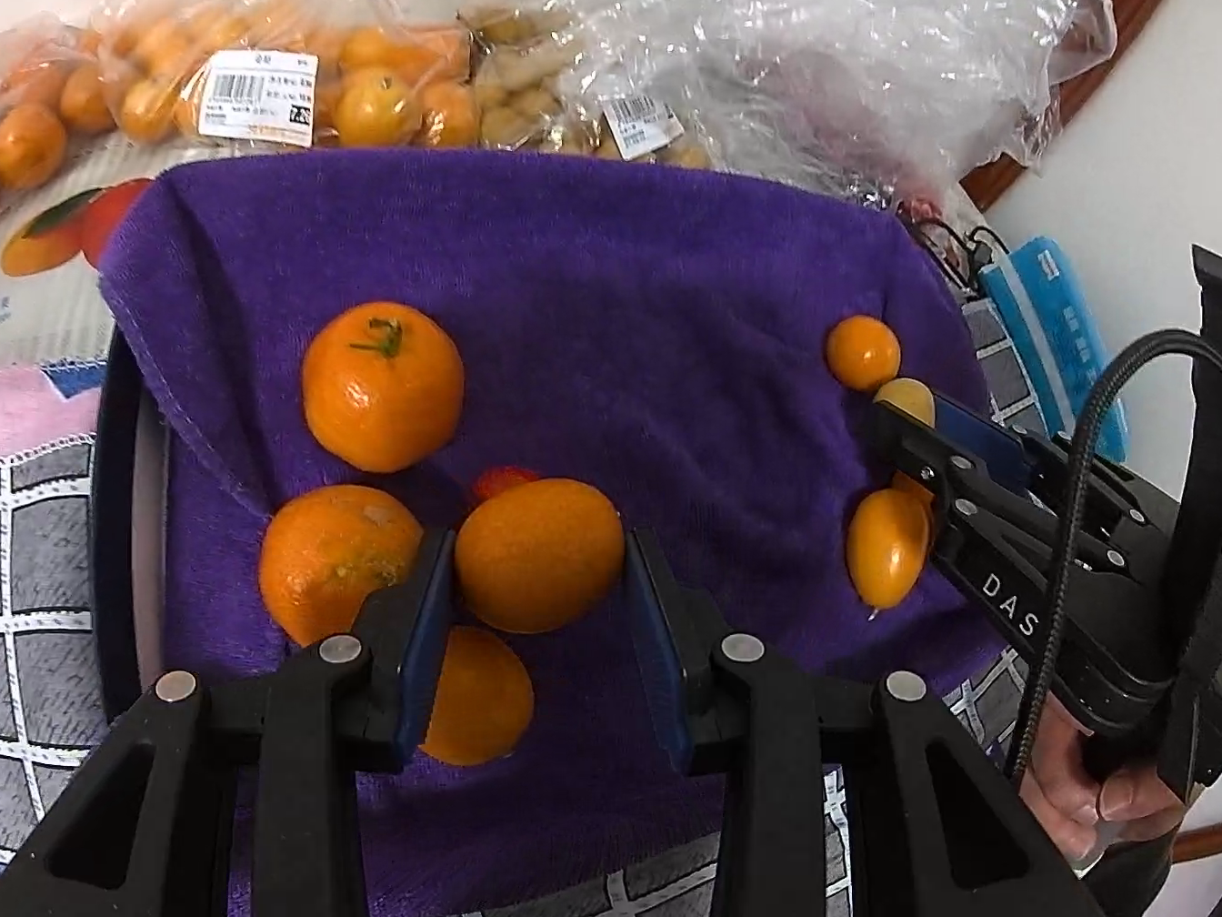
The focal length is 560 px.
What would you say the width of the orange @ (378,374) is? Reply in plain English. -> It measures about 4.0 centimetres.
I need the actual distance from the orange @ (378,374) to the purple towel @ (636,321), not the on-screen one. Reply in plain English. -> 10.2 centimetres or so.
Which is further into the scene, the purple towel @ (636,321) or the orange @ (378,374)? Reply in plain English. -> The purple towel is further away.
